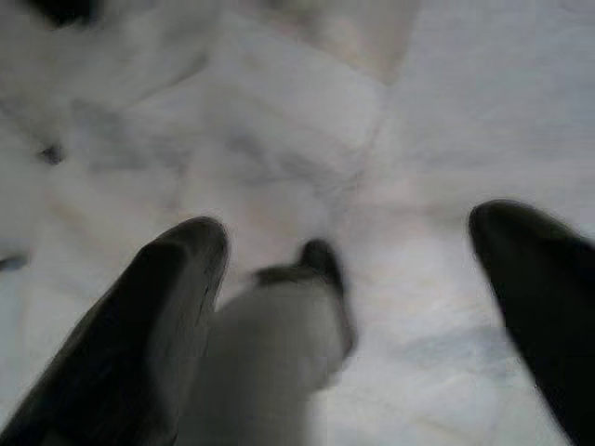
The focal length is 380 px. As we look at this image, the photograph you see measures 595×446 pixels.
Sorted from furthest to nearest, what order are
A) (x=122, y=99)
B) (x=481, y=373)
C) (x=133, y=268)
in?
(x=122, y=99), (x=481, y=373), (x=133, y=268)

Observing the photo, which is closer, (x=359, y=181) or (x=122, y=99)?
(x=359, y=181)

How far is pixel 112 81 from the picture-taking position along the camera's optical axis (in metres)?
0.839

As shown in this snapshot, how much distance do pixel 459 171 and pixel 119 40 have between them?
2.536 feet

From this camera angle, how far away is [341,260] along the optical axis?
0.621 metres

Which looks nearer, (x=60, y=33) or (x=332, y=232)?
(x=332, y=232)

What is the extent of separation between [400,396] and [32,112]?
97.7 centimetres

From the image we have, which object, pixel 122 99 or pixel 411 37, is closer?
pixel 411 37

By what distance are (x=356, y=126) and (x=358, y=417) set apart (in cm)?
47.9

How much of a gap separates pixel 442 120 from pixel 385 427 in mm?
508

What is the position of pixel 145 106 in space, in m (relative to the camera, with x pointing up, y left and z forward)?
(0.242, 0.327, 0.805)

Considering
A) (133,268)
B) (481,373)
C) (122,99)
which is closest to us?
(133,268)

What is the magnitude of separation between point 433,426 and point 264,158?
20.36 inches

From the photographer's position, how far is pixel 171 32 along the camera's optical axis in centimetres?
81.1

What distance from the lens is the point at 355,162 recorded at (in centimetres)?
61.5

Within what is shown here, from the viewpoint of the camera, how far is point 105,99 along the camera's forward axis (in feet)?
2.748

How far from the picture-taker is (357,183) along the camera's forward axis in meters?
0.615

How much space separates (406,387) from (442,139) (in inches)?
15.90

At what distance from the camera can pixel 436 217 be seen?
0.600 metres

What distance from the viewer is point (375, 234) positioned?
0.613 m

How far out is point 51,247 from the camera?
830 millimetres

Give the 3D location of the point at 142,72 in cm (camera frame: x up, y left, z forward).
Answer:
(32.2, 34.1, 82.2)

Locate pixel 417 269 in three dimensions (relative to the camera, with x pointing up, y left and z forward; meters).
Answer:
(-0.082, -0.192, 0.607)
